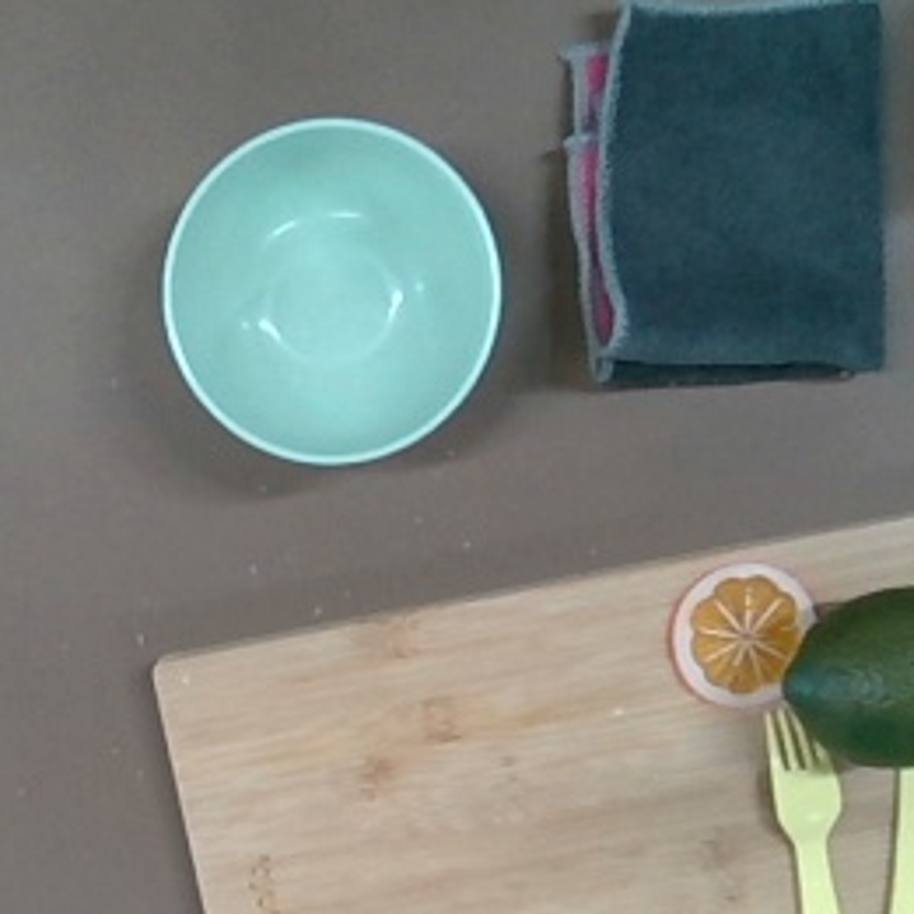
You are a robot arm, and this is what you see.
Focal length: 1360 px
distance camera to the green bowl at (330, 264) = 518mm
farther item, the cutting board at (495, 873) vs the avocado at (908, 674) = the cutting board
the green bowl at (330, 264) grasp width = 119mm
